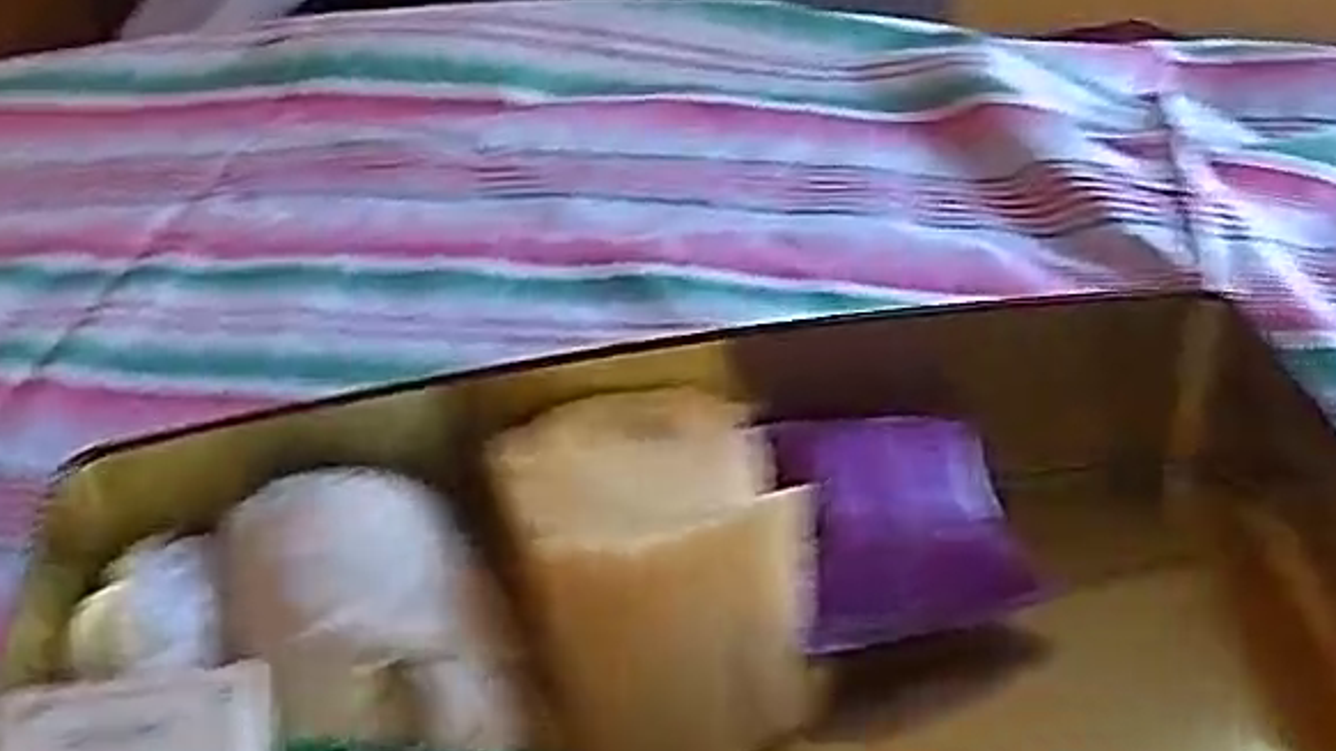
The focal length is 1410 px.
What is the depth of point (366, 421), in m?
0.290
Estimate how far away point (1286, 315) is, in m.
0.396
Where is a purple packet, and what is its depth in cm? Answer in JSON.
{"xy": [907, 524], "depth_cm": 28.5}
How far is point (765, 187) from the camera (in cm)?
44.4
